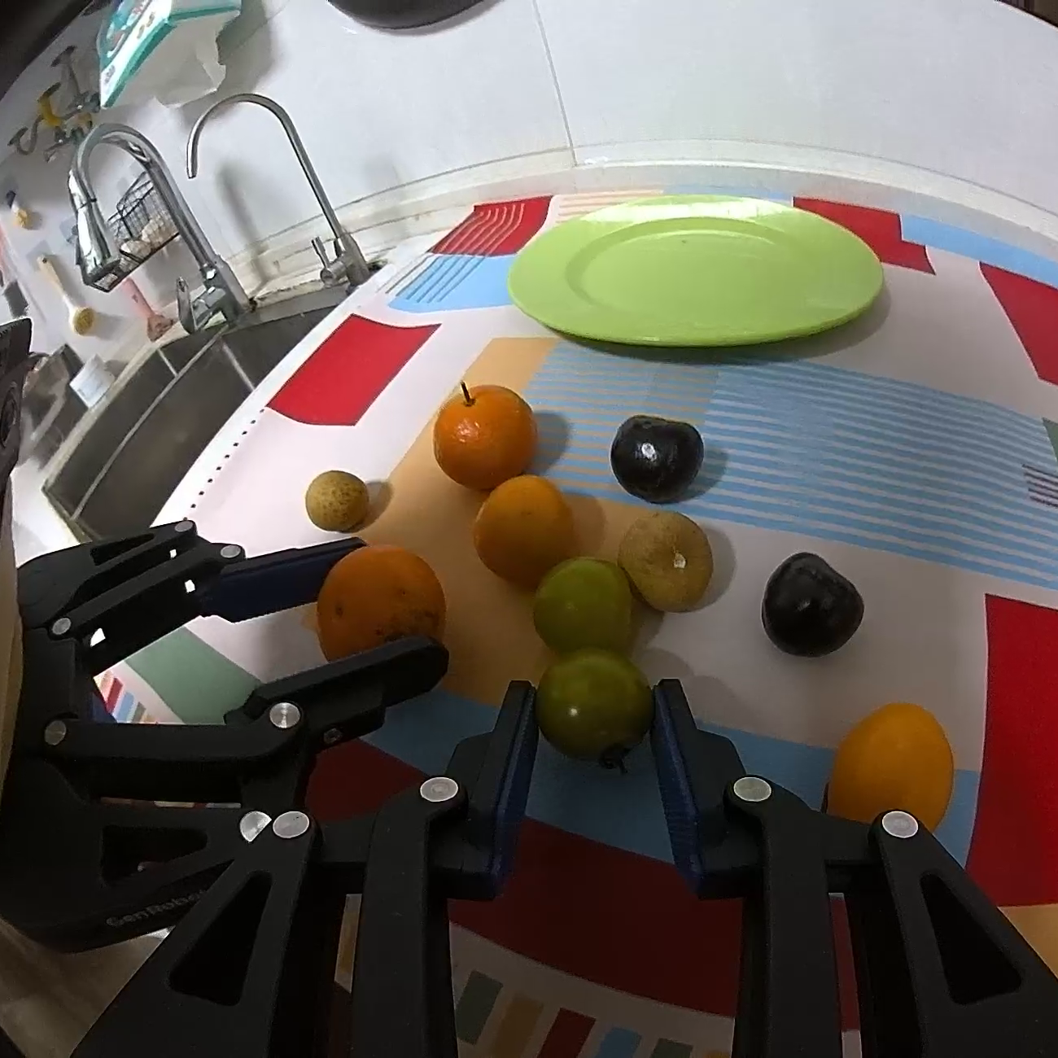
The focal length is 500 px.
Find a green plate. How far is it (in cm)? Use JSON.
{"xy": [674, 269], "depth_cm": 26.0}
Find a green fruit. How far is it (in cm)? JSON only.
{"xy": [592, 699], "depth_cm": 10.8}
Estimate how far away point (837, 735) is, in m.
0.119
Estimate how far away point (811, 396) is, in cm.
18.9
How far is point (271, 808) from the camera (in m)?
0.074
